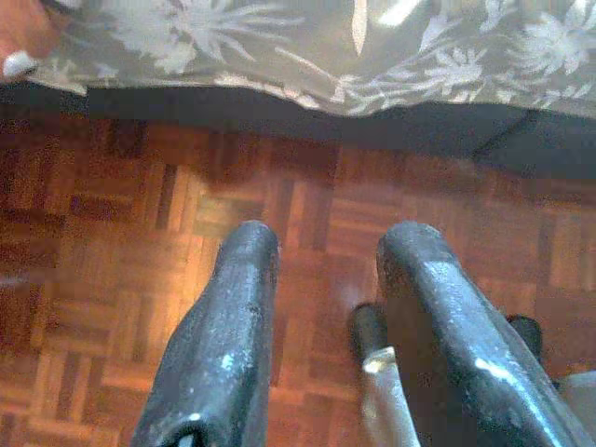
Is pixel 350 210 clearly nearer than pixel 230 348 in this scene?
No

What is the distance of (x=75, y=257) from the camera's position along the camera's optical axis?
705mm

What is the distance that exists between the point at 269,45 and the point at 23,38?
20.6cm

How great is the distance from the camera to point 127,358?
67.8cm

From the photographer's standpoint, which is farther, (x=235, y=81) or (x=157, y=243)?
(x=157, y=243)

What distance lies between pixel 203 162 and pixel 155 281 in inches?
9.46

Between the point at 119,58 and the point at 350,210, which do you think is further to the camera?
the point at 350,210

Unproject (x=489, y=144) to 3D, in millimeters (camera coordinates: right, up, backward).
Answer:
(284, 119, -561)

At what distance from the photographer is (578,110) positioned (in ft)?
1.30

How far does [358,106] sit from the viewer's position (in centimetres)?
40.8

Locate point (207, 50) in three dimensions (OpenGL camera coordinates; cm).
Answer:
(-9.6, 17.7, -38.1)

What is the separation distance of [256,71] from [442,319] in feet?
1.26

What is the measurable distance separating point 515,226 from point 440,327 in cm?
71.2

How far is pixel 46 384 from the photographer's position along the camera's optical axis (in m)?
0.68

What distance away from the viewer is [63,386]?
0.68 m

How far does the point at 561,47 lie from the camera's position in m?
0.32

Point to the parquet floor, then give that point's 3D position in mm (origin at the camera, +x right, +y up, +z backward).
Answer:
(113,280), at (-352, -107, -695)

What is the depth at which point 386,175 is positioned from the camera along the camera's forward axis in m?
0.69

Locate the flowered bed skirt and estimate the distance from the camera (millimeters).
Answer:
(280,47), 357 millimeters
